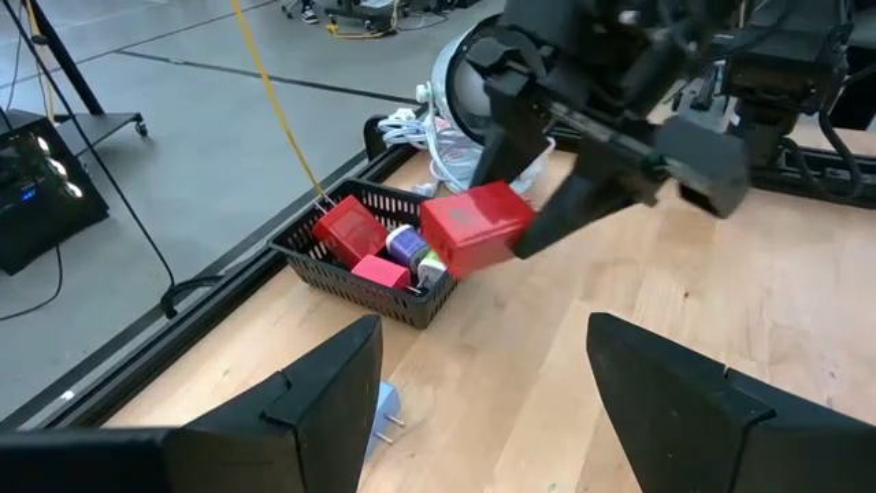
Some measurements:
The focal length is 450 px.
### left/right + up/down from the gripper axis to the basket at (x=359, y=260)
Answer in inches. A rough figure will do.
left by 3 inches, down by 3 inches

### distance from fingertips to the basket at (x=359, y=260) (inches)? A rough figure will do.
11 inches

